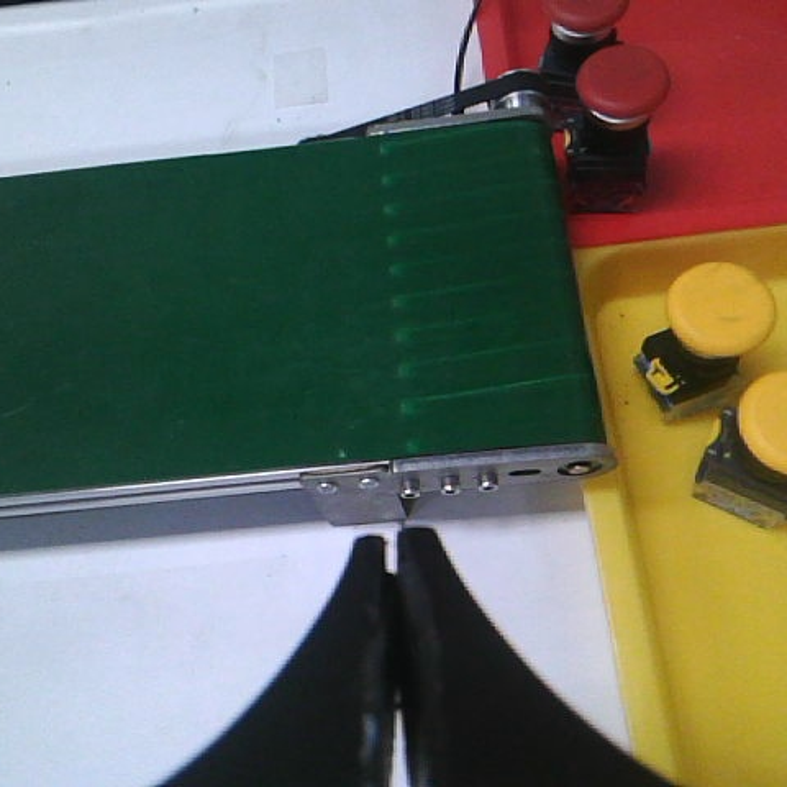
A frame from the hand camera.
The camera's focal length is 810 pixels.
<question>Is the red button at (625, 81)'s width under 7 cm? True or false?</question>
<answer>True.</answer>
<question>Please tell me the depth of the yellow tray at (766, 643) as seen from the camera. Answer in centimeters. Number only.</question>
<answer>31.3</answer>
<question>Distance between the red button at (625, 81) and the yellow tray at (766, 643) please
Answer in centimeters. Number only.</question>
<answer>23.0</answer>
